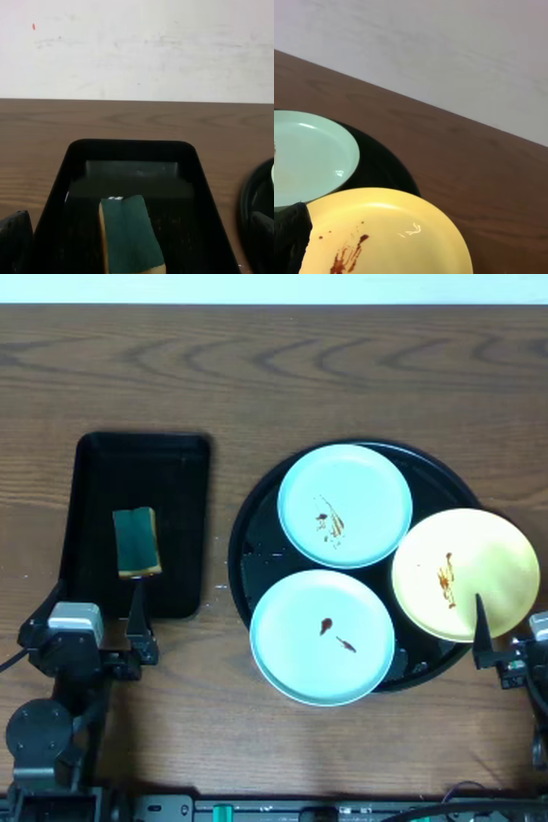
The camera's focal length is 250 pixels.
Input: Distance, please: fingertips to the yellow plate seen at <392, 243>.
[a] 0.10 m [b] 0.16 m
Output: b
